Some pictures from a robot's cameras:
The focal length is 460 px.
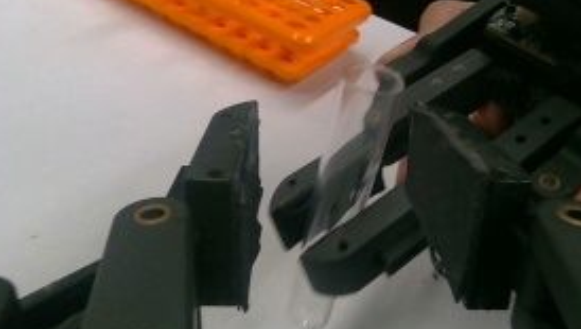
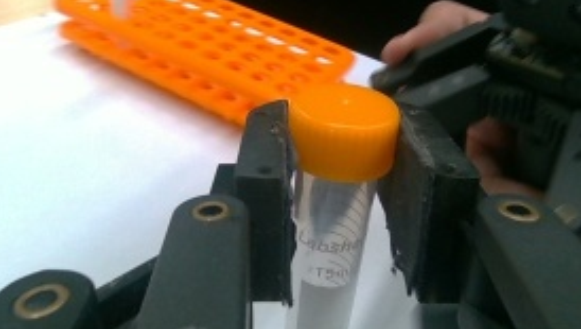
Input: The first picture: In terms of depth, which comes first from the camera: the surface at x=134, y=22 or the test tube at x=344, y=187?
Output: The test tube at x=344, y=187 is nearer the lens.
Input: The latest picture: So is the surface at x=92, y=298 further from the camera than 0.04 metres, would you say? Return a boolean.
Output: true
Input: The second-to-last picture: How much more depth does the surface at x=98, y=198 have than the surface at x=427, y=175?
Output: Around 0.140 metres deeper.
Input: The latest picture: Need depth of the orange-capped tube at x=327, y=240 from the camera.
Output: The camera is 0.097 metres from the orange-capped tube at x=327, y=240.
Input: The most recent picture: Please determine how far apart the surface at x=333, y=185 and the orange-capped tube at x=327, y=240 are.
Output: roughly 0.012 metres
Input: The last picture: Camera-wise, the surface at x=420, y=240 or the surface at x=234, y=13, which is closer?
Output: Looks like the surface at x=420, y=240.
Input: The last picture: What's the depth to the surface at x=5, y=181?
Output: 0.279 metres, roughly.
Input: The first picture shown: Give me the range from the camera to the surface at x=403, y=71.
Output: The camera is 0.165 metres from the surface at x=403, y=71.
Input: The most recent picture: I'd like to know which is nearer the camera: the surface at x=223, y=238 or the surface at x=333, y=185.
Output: Looks like the surface at x=223, y=238.
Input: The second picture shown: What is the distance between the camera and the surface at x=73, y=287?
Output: I'd say 0.061 metres.
